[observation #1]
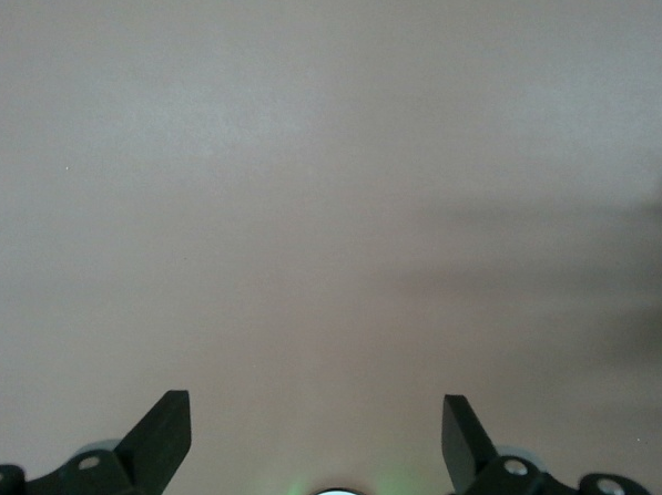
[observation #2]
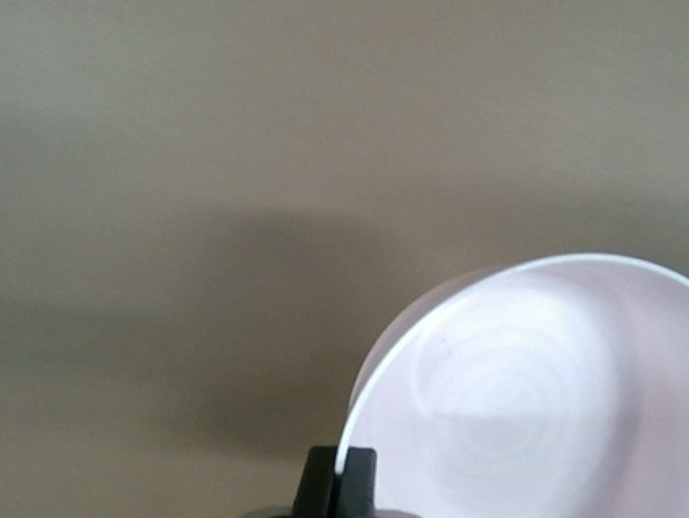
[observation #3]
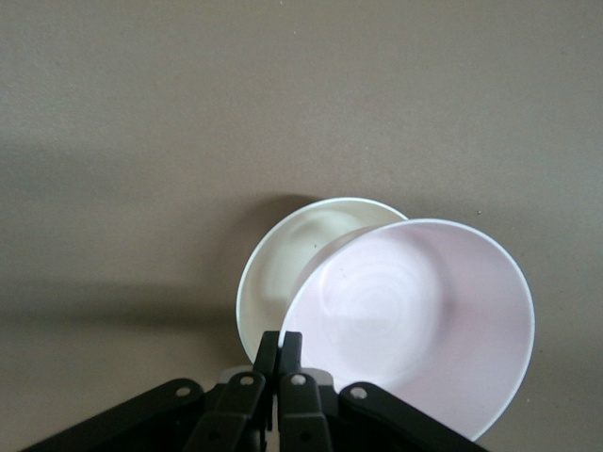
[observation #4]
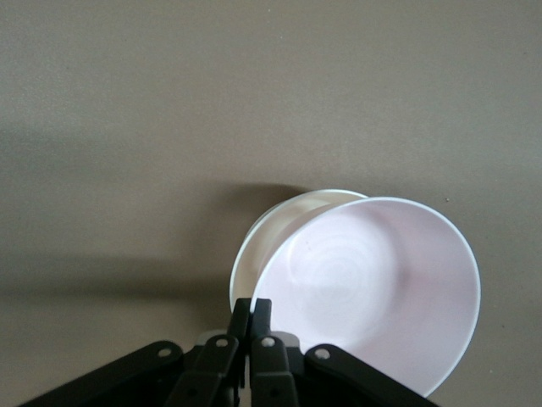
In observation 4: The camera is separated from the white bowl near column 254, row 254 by 22 centimeters.
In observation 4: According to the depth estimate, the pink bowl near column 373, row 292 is 20 centimeters from the camera.
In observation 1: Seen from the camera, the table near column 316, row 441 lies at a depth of 69 centimeters.
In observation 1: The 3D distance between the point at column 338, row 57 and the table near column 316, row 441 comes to 58 centimeters.
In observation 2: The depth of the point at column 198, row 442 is 31 centimeters.
